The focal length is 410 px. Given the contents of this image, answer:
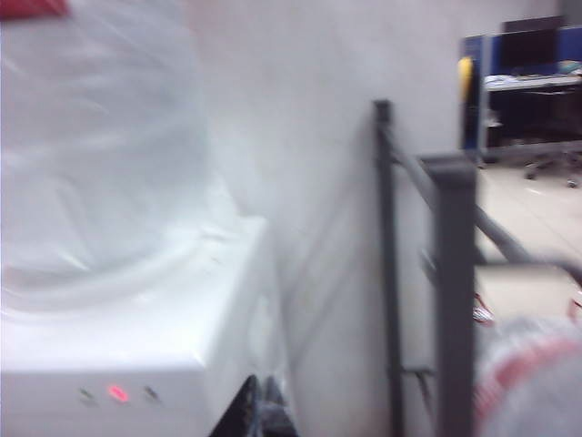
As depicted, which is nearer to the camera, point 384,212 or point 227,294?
point 227,294

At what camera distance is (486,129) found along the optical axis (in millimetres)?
3500

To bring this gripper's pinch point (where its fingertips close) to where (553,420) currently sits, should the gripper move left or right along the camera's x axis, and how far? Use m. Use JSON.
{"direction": "right", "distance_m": 0.191}

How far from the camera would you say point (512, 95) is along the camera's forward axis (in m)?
3.390

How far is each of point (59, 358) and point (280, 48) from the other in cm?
38.2

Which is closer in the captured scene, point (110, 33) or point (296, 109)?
point (110, 33)

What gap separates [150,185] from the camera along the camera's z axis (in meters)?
0.330

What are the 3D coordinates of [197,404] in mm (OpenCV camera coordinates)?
(-69, 132, 293)

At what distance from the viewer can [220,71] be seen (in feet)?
1.653

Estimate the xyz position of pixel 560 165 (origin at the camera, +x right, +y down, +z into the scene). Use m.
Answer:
(2.248, -0.442, 3.532)

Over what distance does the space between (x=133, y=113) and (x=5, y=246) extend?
137mm

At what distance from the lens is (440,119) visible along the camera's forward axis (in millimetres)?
485

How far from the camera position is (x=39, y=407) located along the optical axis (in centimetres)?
30.3

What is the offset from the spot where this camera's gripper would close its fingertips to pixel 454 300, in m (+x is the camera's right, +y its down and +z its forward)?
(0.086, 0.004, 0.108)

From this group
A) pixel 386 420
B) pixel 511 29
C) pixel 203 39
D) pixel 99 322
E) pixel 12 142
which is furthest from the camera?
pixel 511 29

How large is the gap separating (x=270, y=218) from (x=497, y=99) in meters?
3.449

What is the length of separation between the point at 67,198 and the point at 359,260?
0.377 meters

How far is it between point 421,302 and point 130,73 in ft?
1.503

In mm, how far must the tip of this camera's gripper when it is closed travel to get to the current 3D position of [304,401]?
635

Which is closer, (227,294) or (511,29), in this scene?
(227,294)

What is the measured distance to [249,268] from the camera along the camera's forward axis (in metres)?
0.426

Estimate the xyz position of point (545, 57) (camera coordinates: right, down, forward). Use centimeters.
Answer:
(208.8, -133.6, 347.7)

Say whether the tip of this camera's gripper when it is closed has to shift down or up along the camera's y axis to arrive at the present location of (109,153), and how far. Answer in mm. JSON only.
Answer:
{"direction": "up", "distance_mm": 83}

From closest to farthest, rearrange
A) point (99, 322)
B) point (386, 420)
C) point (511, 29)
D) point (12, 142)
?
point (12, 142) < point (99, 322) < point (386, 420) < point (511, 29)

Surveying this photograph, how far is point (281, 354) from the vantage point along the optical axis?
0.588 meters

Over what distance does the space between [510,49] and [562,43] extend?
0.417m

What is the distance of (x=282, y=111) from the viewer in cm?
51.0
